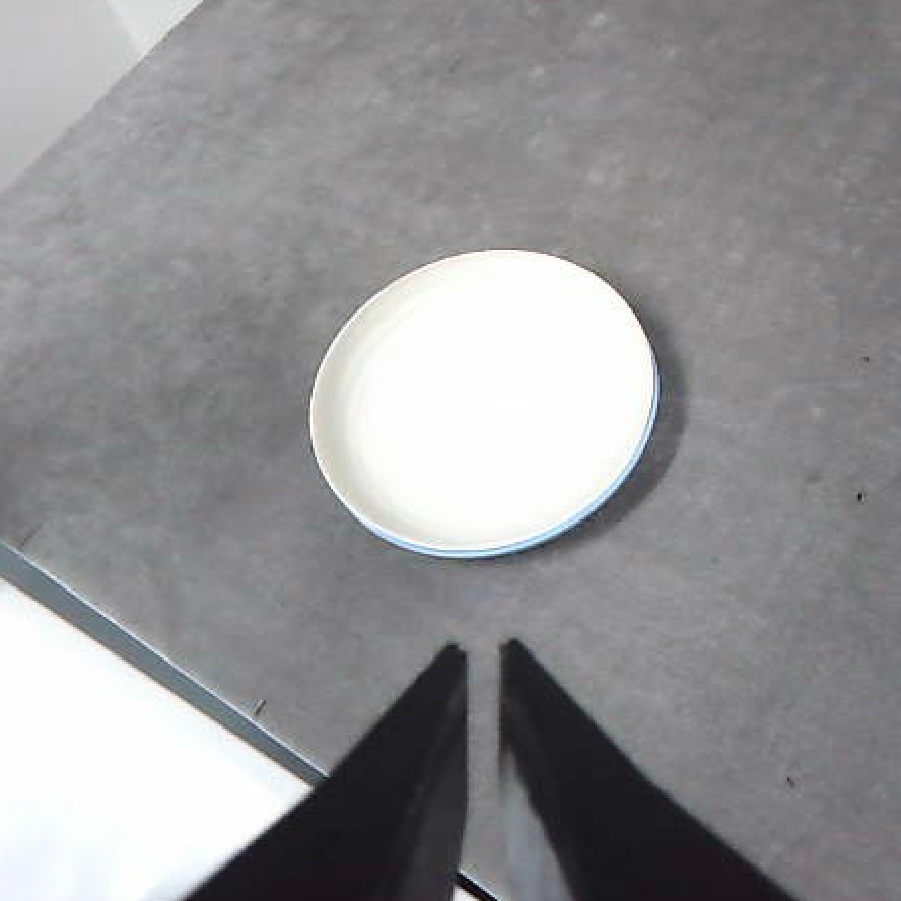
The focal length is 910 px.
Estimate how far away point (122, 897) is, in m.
0.448
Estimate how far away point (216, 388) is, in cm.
62.0
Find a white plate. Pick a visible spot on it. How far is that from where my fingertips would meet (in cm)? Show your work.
Where the fingertips would meet: at (486, 673), depth: about 12.3 cm
White plate: at (483, 404), depth: about 54.1 cm
Forward = object depth - fingertip depth = 54.1 - 12.3 = 41.8 cm
Right of the fingertips: about 0.2 cm
Down from the fingertips: about -5.9 cm
Distance = sqrt(forward^2 + right^2 + down^2) = sqrt(41.8^2 + 0.2^2 + (-5.9)^2) = 42.2 cm
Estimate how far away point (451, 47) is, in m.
0.756
